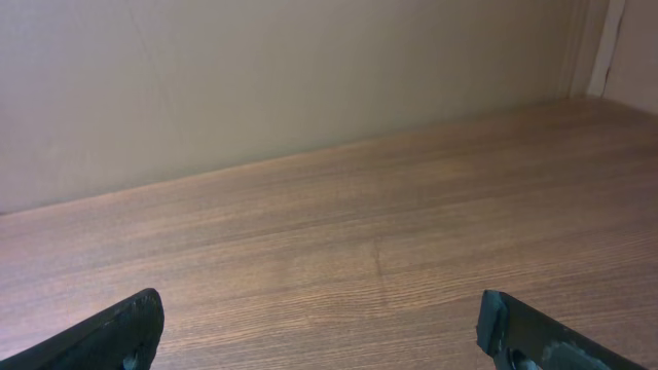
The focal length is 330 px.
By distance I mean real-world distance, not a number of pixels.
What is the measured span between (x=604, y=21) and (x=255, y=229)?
2.250ft

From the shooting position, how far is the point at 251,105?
0.602 meters

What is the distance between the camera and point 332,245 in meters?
0.395

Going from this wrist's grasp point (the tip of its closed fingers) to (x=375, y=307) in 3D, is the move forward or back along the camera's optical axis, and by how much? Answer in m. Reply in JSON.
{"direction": "forward", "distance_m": 0.213}

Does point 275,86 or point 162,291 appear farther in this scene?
point 275,86

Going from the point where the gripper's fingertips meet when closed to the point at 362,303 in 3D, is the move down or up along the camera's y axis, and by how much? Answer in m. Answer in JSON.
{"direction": "down", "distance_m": 0.078}

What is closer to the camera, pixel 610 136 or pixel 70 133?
pixel 610 136

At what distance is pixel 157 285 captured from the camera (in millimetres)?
390

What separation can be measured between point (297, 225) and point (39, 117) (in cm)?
51.8

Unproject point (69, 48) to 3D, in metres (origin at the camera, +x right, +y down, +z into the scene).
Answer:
(-0.414, -0.219, 0.533)

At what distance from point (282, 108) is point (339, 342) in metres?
0.436

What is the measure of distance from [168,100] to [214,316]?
1.355 feet

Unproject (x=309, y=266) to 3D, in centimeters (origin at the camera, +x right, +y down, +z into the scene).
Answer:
(-1.7, 9.1, 37.0)

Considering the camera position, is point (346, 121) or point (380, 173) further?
point (346, 121)

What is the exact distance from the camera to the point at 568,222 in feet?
1.161

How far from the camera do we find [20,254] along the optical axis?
0.511m

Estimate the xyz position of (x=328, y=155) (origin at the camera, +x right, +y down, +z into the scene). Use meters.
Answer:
(0.005, -0.052, 0.604)

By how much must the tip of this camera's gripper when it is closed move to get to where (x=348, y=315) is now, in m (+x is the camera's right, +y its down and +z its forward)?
(0.021, 0.086, 0.213)

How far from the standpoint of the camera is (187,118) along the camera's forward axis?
0.605 m

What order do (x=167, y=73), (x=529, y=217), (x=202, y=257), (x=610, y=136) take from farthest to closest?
(x=167, y=73) → (x=610, y=136) → (x=202, y=257) → (x=529, y=217)

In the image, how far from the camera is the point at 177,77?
1.867ft

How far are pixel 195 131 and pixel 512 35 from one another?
591 mm

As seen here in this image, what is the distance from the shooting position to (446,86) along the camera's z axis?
24.11 inches

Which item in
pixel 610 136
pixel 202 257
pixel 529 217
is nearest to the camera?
pixel 529 217

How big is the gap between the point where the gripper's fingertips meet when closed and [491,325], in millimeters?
46

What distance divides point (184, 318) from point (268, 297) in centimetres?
8.9

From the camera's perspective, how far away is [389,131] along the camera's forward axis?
648 millimetres
